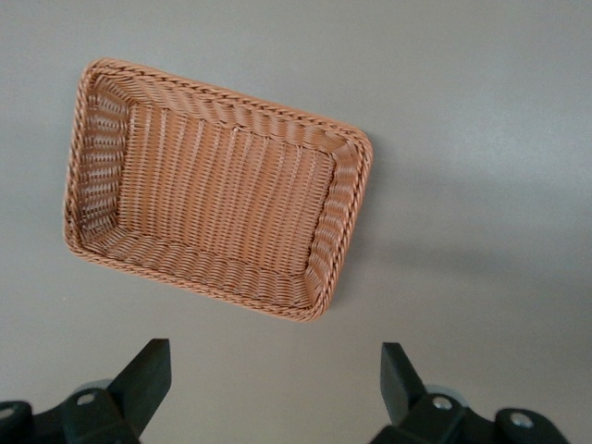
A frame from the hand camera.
Input: Has point x=90, y=420 got more than 8.2 inches of space between it and the camera?
Output: Nope
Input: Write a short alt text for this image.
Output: An empty woven basket on a grey surface, seen from above with black gripper fingers at the bottom edge.
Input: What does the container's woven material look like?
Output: Wicker or a similar woven material
Input: what is distance of the basket at x=218, y=191 to the camera
Output: Approximately 18.9 inches
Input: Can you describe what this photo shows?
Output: An empty, rectangular woven basket in a light orange-brown colour sits at a slight angle on a plain grey surface. Two black gripper fingers reach in from the bottom corners of the view. Soft shadows and a patch of glare show on the right side of the surface.
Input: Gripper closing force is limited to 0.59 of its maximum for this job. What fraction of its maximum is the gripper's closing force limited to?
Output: The closing force is limited to 0.59 of its maximum.
Input: how about point x=59, y=167, is it farther than 10 inches from the camera
Output: Yep
Input: What's the camera's distance to point x=284, y=375?
Output: Approximately 21.3 inches
